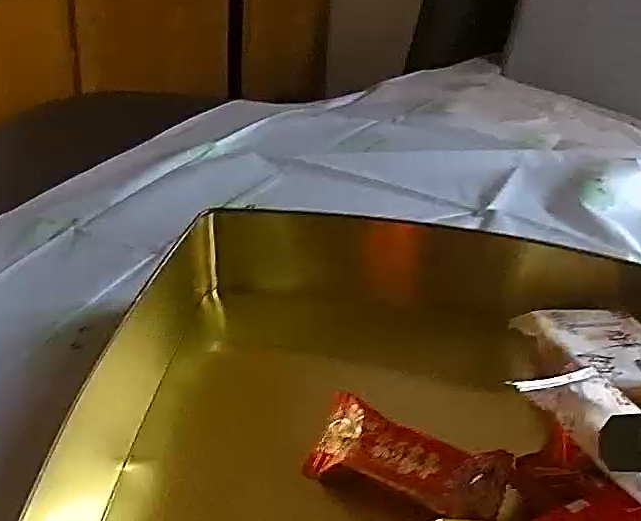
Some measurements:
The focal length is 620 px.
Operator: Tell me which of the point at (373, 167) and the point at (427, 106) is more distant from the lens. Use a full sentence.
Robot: As for the point at (373, 167) and the point at (427, 106), the farther away is the point at (427, 106).
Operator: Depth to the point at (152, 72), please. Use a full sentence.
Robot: The distance from the camera to the point at (152, 72) comes out to 1.008 m.
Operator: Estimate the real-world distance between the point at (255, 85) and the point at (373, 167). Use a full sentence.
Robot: The point at (255, 85) and the point at (373, 167) sit about 0.846 m from each other.
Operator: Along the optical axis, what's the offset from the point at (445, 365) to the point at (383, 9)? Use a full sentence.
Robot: The additional distance from the camera to the point at (383, 9), beyond the point at (445, 365), is 1.088 m.
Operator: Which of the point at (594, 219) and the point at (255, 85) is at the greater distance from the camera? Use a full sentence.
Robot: Of the point at (594, 219) and the point at (255, 85), the more remote from the camera is the point at (255, 85).
